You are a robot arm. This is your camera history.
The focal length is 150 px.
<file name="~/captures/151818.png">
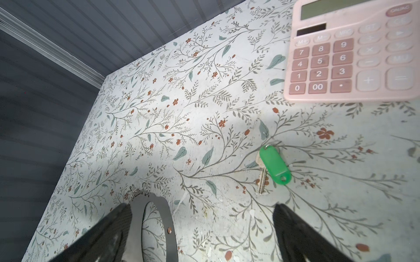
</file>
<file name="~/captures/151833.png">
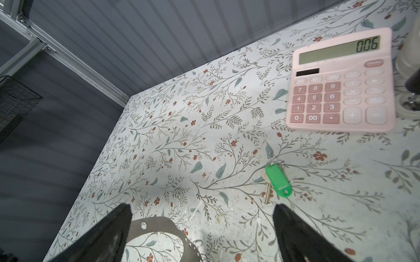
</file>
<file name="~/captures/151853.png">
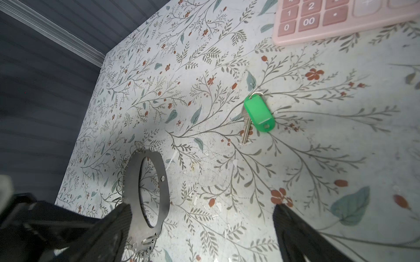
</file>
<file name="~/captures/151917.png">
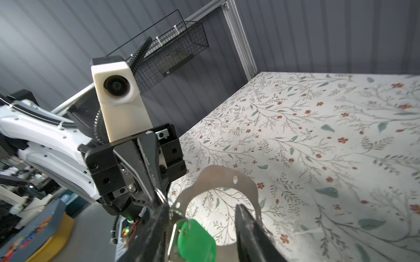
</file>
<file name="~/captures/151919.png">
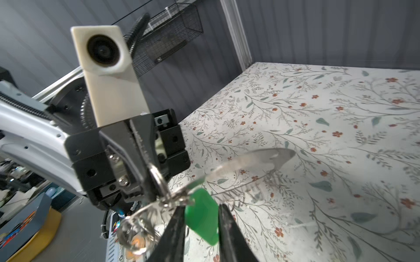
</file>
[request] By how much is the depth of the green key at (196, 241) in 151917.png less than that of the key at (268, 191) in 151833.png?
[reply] 12.5 centimeters.
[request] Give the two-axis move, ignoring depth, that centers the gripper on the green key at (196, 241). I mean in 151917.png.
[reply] Left: 0.3 centimeters, down: 2.3 centimeters.
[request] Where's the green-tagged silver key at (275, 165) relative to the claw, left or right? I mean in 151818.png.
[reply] Right.
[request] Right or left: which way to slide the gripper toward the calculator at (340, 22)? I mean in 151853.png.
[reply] Right.
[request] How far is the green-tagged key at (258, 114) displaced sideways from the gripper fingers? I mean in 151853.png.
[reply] Right: 6.8 centimeters.
